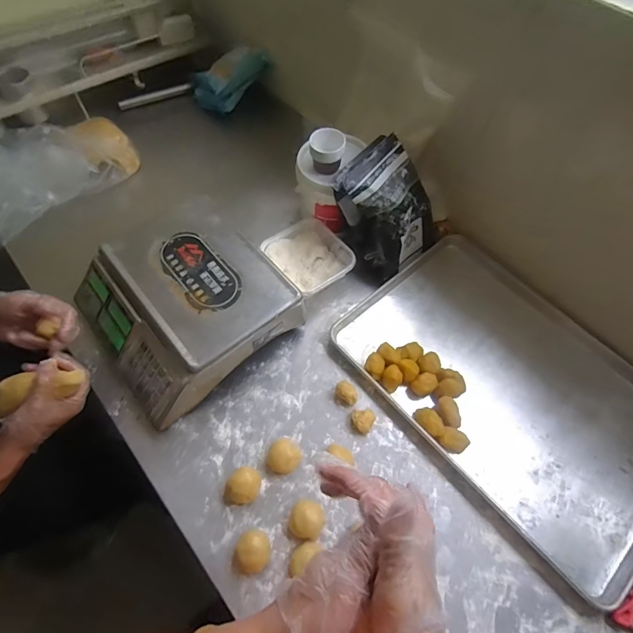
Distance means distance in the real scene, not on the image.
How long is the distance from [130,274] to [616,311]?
3.278 feet

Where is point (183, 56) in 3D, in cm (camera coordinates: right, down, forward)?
(-37.9, -74.5, 113.5)

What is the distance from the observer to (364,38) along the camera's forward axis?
0.813m

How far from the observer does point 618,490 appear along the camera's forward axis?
690 millimetres

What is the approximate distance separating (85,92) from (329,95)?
64.7cm

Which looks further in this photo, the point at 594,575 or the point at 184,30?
the point at 184,30

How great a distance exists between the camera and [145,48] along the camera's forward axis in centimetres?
108.2

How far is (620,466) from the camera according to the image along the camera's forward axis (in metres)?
0.704

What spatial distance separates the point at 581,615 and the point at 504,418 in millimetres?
302

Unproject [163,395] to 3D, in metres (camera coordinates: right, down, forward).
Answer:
(-0.253, 0.131, 0.656)

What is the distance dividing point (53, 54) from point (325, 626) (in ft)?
4.329

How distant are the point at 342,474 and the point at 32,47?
1.232 metres

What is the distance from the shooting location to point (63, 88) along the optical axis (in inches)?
39.94

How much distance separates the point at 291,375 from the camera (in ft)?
2.475

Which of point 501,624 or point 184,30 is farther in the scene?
point 184,30

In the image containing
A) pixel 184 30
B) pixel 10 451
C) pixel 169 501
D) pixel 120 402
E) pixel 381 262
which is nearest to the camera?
pixel 10 451

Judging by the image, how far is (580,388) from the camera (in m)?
0.762

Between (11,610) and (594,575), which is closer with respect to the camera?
(594,575)

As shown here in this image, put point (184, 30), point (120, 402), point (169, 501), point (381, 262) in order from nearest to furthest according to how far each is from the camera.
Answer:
1. point (169, 501)
2. point (120, 402)
3. point (381, 262)
4. point (184, 30)

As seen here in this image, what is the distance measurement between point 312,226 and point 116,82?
2.370ft

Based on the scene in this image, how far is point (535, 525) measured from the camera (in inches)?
25.68

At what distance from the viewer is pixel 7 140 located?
0.965 metres

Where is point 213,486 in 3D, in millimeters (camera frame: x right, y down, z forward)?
(-169, 280, 652)
